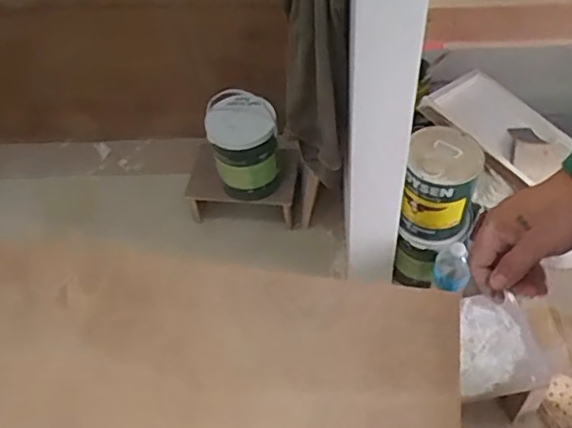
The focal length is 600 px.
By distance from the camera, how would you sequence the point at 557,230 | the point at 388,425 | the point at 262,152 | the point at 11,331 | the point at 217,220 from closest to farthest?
the point at 557,230 → the point at 388,425 → the point at 11,331 → the point at 262,152 → the point at 217,220

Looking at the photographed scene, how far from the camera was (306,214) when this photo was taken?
1.644 metres

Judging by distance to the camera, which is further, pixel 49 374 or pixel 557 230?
pixel 49 374

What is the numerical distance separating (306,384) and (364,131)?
54.5cm

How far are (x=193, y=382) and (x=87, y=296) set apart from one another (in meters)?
0.187

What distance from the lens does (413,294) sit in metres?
0.711

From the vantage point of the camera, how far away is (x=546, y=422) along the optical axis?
1297 millimetres

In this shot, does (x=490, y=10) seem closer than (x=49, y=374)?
No

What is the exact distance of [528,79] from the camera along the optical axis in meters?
1.550

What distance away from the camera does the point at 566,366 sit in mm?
1395

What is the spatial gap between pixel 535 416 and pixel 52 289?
1.051 metres

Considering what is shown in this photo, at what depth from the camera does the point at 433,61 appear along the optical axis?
141.8 cm

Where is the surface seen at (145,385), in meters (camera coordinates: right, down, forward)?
(-0.158, 0.193, 0.674)

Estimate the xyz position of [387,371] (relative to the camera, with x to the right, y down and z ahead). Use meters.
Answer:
(0.110, 0.172, 0.652)

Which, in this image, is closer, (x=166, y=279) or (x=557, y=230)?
(x=557, y=230)

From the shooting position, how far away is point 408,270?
148.5 centimetres

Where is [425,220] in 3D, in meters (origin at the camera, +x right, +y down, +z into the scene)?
(0.307, 0.015, 1.309)

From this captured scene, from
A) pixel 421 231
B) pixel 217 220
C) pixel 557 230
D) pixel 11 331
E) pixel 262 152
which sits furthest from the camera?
pixel 217 220

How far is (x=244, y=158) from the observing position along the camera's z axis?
1481 mm

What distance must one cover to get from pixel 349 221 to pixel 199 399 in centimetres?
69.4

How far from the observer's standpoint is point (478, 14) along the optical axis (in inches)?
38.50

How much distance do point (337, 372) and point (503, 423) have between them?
0.811m

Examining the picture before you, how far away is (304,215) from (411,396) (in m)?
1.024
